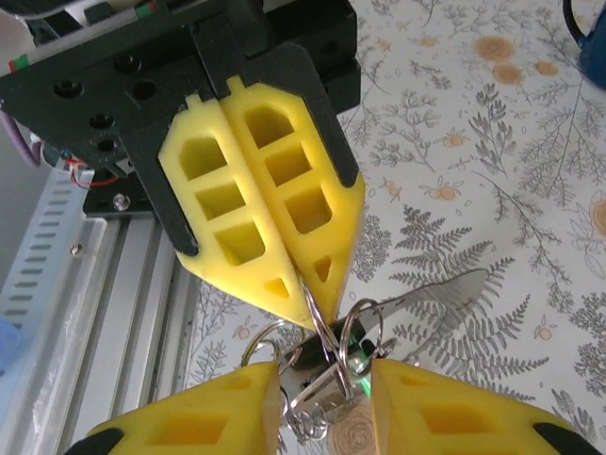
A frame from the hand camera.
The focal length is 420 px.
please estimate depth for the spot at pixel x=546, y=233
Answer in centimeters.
30.6 cm
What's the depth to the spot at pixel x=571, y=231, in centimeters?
30.5 cm
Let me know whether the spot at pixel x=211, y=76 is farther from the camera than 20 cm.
no
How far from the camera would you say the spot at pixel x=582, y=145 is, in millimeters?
344 mm
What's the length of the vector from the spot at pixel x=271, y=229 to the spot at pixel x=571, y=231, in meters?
0.292 m
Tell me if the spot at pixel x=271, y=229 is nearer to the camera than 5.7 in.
yes
